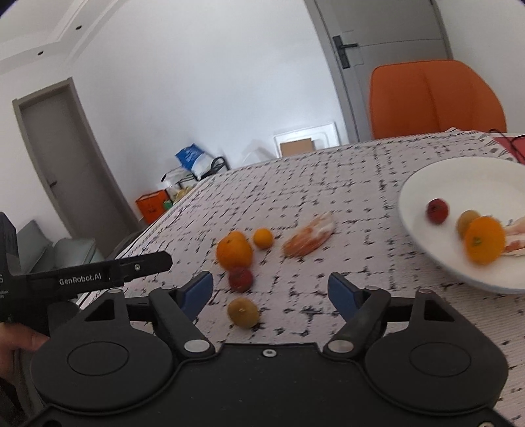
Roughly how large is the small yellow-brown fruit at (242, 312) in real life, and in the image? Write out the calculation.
Actual size ≈ 2.8 cm
Endpoints: (231, 301), (255, 325)
Apparent size = √((255 - 231)² + (325 - 301)²) = 34 px
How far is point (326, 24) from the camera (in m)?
1.18
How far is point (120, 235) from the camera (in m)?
2.45
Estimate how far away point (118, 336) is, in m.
0.05
